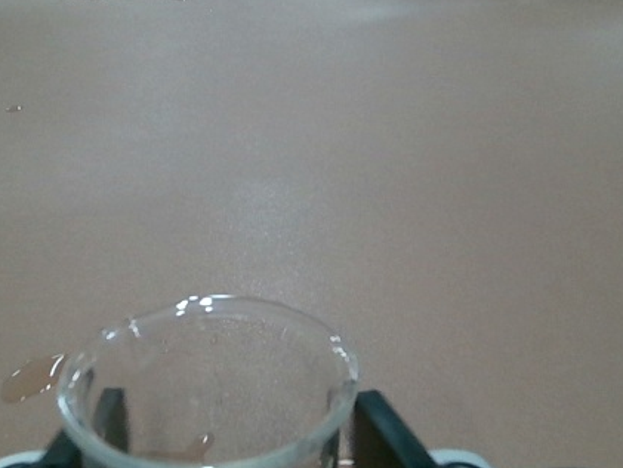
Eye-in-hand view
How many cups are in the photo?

There is one cup.

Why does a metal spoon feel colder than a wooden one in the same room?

Metal conducts heat away from your hand faster than wood does.

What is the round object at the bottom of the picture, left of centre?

A clear cup

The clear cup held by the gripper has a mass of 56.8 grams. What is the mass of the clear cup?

56.8 grams

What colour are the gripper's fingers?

Black

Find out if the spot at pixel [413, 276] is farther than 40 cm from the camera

no

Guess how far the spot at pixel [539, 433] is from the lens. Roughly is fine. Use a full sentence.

From the lens, the spot at pixel [539, 433] is about 16 cm away.

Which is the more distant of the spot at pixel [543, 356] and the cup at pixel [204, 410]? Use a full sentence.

Between the spot at pixel [543, 356] and the cup at pixel [204, 410], the object deeper in the scene is the spot at pixel [543, 356].

